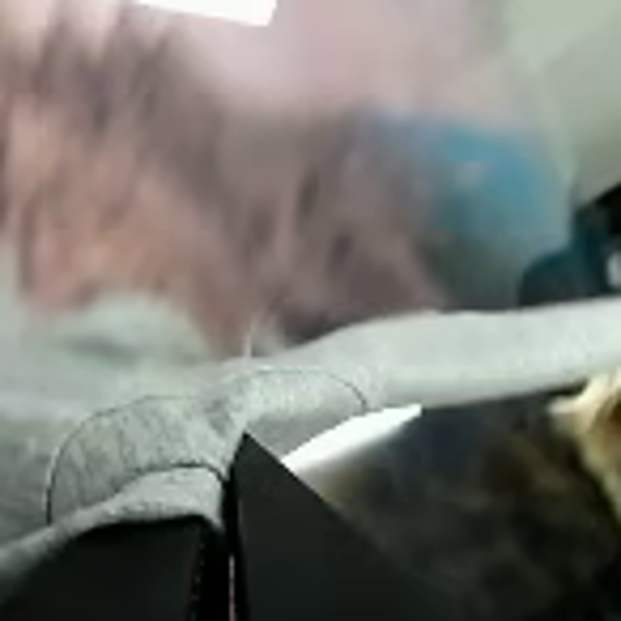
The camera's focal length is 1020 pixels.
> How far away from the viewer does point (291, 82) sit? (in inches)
approximately 36.6 inches
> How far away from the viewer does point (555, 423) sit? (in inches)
approximately 39.4 inches
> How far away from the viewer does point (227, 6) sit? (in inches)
approximately 35.2 inches
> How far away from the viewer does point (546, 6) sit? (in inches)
approximately 99.2 inches
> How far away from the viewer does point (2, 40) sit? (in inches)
approximately 26.8 inches
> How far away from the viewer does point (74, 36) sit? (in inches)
approximately 29.0 inches
